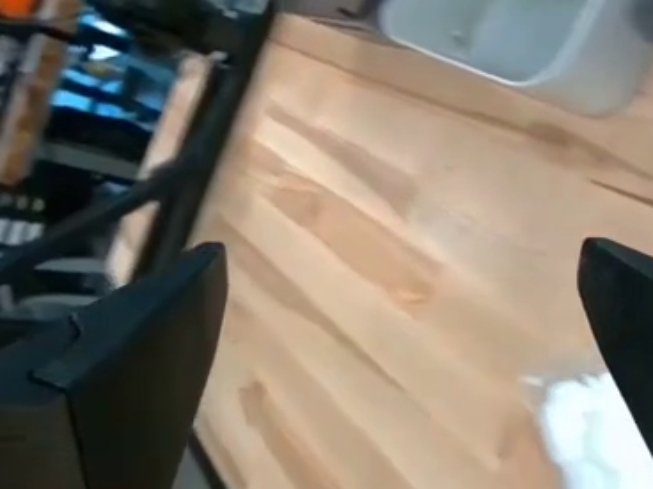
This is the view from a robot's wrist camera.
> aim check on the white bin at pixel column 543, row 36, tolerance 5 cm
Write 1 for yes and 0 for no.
0
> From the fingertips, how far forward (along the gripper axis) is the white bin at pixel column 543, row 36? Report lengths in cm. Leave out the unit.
28.0
